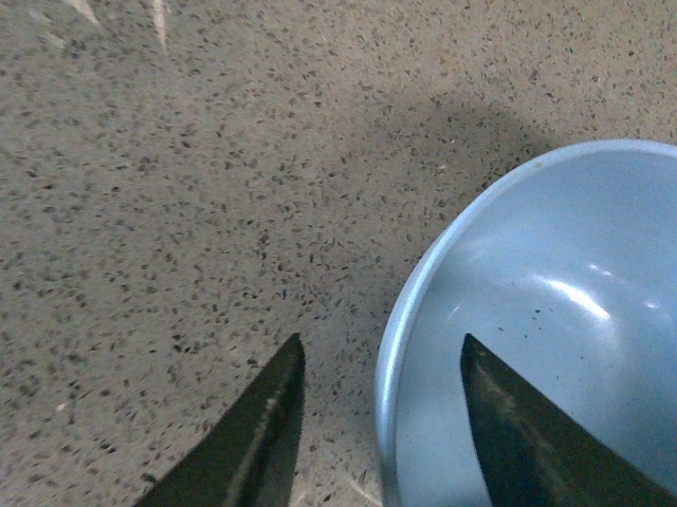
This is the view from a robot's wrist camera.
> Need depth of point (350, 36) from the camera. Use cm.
15.6 cm or so.
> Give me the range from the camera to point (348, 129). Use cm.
Maybe 14.9 cm.
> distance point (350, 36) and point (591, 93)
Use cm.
Best guess: 10.4 cm.
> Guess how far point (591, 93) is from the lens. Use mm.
It's about 175 mm away.
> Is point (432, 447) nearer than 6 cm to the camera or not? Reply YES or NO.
NO
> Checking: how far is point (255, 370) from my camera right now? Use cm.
Point (255, 370) sits about 12.9 cm away.
